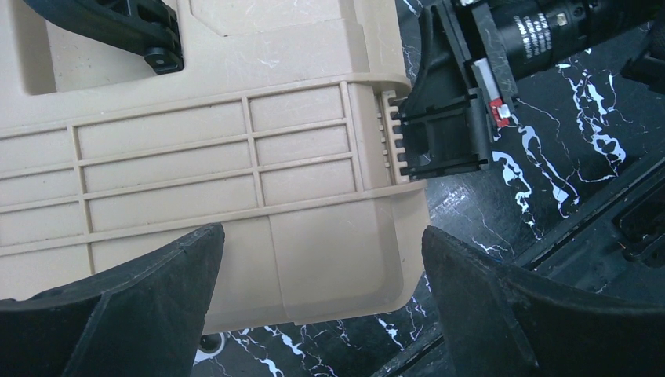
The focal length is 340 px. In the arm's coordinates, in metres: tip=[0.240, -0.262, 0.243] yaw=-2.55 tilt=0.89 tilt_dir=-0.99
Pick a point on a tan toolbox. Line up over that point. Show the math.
Tan toolbox: at (243, 141)
Spot straight below the gripper: (321, 230)
Gap right in the image ~ -0.036 m
Gap up in the image ~ 0.041 m
Image right, in the arm's axes = (cos(yaw), sin(yaw)) = (cos(-2.55), sin(-2.55)) = (-0.830, -0.558)
Image up, in the arm's axes = (-sin(yaw), cos(yaw)) = (0.558, -0.830)
Move = gap right * image right + gap up * image up = -0.036 * (-0.830, -0.558) + 0.041 * (0.558, -0.830) = (0.053, -0.014) m
Goal = tip + move = (0.240, -0.262) + (0.053, -0.014) = (0.293, -0.276) m
Length of the move = sqrt(0.053**2 + (-0.014)**2) = 0.055 m
Lined up already (within 0.02 m)? 0.055 >= 0.02, so no
